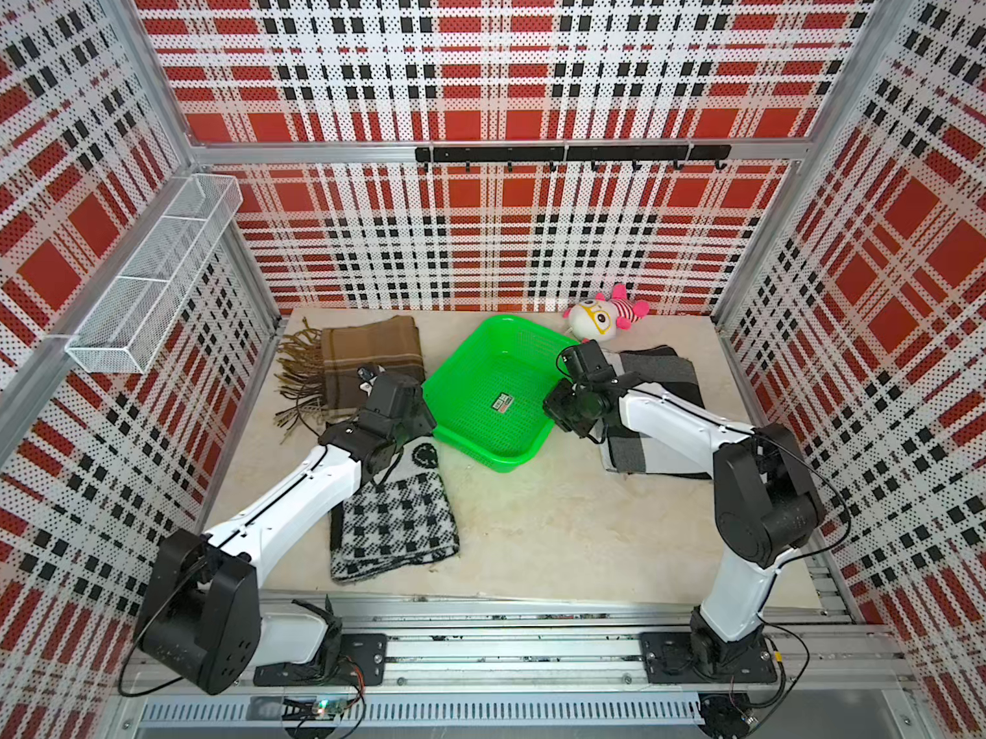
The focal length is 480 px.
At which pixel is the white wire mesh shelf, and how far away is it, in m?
(121, 333), 0.695 m
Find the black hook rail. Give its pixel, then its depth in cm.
(508, 154), 89.4 cm
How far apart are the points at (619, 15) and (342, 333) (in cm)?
85.3
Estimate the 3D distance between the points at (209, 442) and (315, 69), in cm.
75.3
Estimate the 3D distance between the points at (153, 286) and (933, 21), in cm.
125.1
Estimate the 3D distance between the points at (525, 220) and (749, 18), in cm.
50.8
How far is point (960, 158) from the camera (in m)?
0.658
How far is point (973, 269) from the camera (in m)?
0.639
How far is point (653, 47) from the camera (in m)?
0.796
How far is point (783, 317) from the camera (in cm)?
103.7
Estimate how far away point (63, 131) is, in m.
0.653
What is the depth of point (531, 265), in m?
1.182
